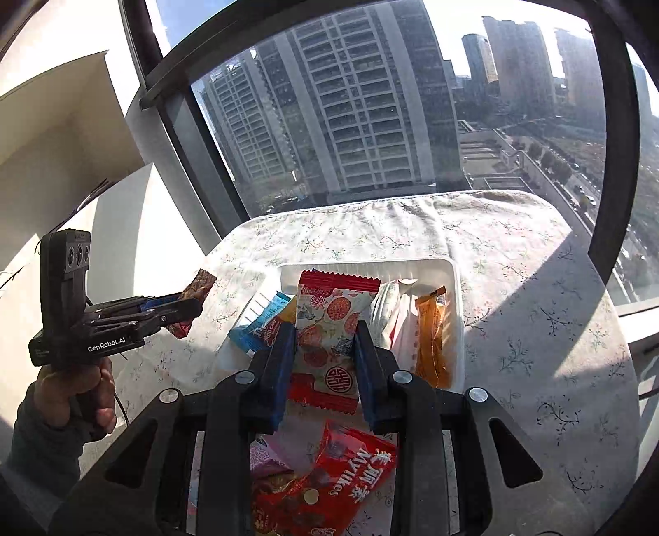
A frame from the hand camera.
Roughly how far is the red bag @ (330, 487) from the spot at (417, 201) in the actual scene? A rough figure will do.

About 532 millimetres.

Roughly how far is the red-and-white snack packet @ (330, 326) from the floral tablecloth @ (536, 289) in the actual scene? A rough figure will do.

About 304 millimetres.

Roughly how far is the pink packet @ (268, 458) from the white tray @ (371, 268) in the actual scene? A rough figure will do.

About 271 millimetres.

Roughly how far is the spot at (149, 102) from the spot at (522, 194) in the actual scene? A rough figure will do.

About 929 millimetres.

Roughly how far is the spot at (370, 193) from the spot at (466, 239) in the actual scene? A rough figure will do.

About 294 millimetres.

